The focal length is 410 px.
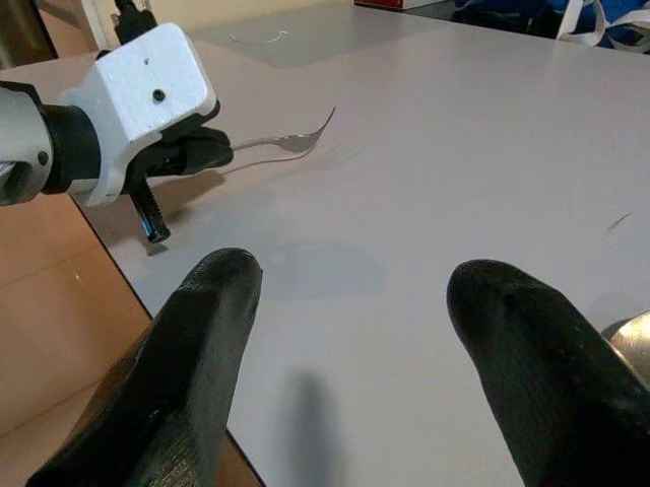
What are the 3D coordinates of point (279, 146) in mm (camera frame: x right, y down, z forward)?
(-40, -84, 361)

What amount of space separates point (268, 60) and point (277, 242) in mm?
404

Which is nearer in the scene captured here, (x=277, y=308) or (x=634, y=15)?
(x=277, y=308)

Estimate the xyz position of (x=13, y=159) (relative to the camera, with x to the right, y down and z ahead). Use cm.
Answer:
(-13.5, -3.6, 17.7)

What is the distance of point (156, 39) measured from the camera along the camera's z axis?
181mm

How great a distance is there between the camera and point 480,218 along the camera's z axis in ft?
0.89

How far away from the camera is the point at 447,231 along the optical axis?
0.26m

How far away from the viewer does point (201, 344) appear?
0.211 ft

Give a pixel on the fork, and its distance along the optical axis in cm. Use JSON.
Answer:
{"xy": [289, 142], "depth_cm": 36.7}

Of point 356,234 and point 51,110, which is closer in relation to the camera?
point 51,110

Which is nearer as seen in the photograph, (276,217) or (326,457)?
(326,457)

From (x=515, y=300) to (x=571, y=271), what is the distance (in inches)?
7.22

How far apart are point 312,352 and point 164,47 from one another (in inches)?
6.15

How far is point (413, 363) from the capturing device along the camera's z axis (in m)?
0.19

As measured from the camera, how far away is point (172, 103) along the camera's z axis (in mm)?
187

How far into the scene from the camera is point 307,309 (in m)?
0.22

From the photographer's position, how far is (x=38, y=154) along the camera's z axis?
18.6 cm

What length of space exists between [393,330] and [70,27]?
0.88 m
